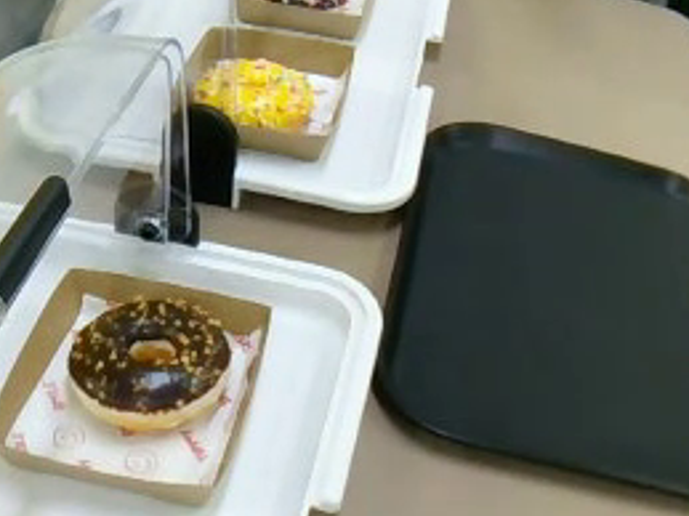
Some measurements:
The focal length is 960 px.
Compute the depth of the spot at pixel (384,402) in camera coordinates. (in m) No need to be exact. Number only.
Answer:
0.58
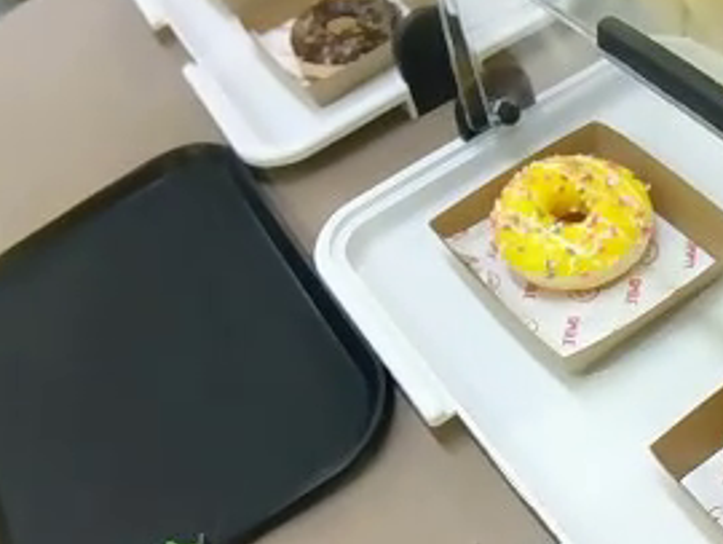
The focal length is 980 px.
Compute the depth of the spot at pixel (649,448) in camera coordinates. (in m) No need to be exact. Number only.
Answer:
0.46
